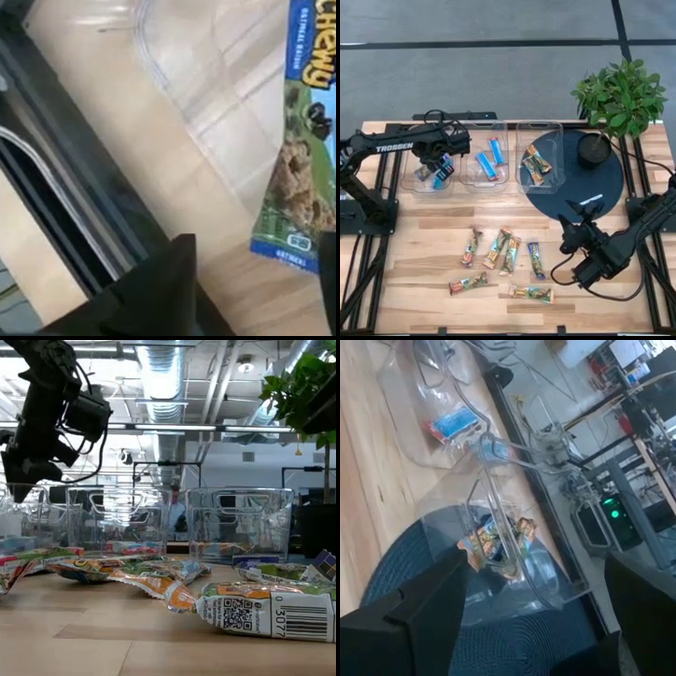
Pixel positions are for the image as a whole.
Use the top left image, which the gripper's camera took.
(1) Which has the lower depth value, the Chewy bar at [316, 92] or the spot at pixel [10, 18]?
Solution: the Chewy bar at [316, 92]
(2) which one is more distant the spot at pixel [116, 105] or the spot at pixel [228, 35]
Solution: the spot at pixel [116, 105]
(3) Compare the depth of the spot at pixel [140, 84] and the spot at pixel [296, 251]. Which is farther?
Solution: the spot at pixel [140, 84]
